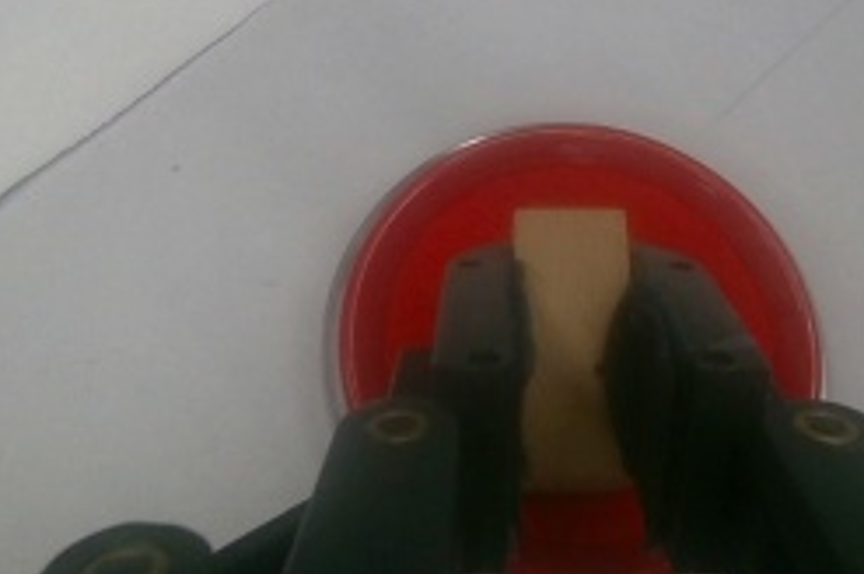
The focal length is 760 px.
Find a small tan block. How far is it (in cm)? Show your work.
Pixel: (571, 278)
Opposite edges: (571, 208), (571, 491)
Apparent size = 491 - 208 = 283 px
Real size ≈ 3.7 cm
Depth = focal length · real size / apparent size = 760 · 3.7 / 283 = 9.9 cm
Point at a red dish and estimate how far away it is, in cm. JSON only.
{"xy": [743, 243], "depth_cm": 12.8}
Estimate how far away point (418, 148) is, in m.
0.14
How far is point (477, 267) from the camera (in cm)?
9.7
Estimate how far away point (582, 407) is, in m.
0.10
